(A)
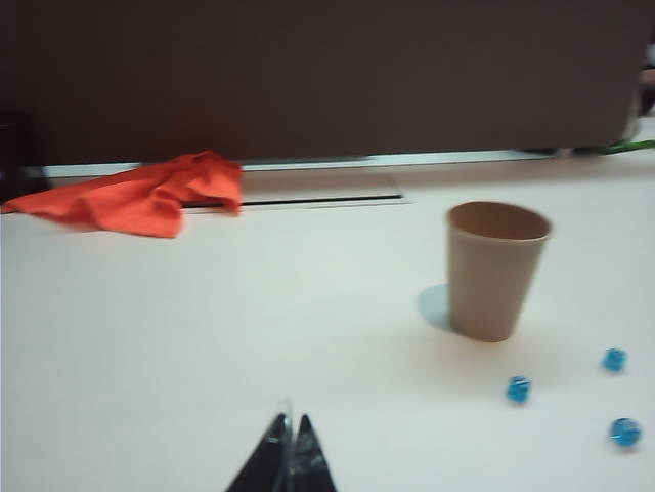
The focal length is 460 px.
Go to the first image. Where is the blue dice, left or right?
right

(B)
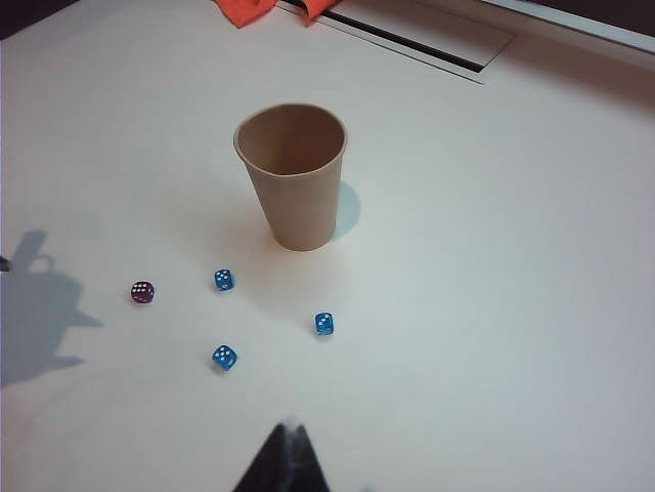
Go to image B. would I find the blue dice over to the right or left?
left

